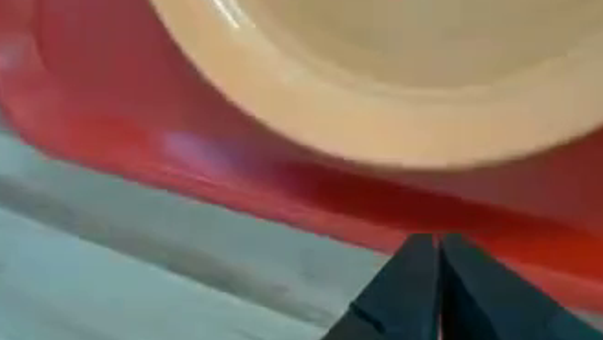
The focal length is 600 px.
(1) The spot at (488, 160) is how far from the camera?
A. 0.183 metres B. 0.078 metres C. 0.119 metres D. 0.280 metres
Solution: A.
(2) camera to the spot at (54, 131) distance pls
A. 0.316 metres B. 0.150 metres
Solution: A.
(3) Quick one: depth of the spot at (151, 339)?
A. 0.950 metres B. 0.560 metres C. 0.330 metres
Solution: C.
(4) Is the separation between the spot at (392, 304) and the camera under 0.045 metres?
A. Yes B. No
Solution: B.
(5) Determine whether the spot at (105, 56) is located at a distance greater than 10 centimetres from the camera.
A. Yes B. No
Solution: A.
